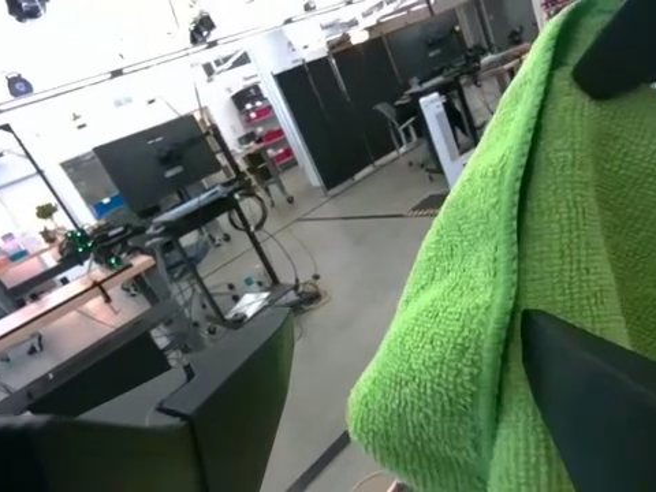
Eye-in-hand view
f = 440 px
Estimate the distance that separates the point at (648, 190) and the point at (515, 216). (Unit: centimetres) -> 3.7
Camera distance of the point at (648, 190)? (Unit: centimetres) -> 10.2
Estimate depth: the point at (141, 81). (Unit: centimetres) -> 456.4
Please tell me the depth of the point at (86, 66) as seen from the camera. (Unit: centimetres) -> 432.6
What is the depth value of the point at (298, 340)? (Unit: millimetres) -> 2758
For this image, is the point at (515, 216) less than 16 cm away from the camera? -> yes
